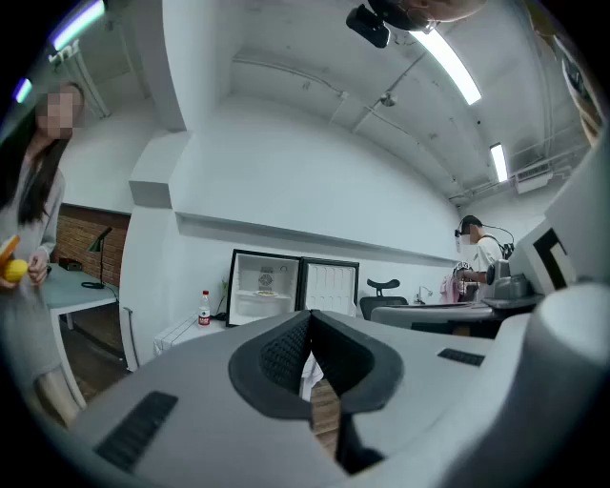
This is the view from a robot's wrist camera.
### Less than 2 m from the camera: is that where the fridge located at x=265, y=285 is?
Yes.

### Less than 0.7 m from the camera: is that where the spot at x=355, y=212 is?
No.

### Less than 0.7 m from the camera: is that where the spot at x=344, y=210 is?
No.

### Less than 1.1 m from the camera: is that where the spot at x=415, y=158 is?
No.

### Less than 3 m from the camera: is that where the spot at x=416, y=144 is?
Yes.

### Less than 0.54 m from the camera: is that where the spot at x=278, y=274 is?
No.

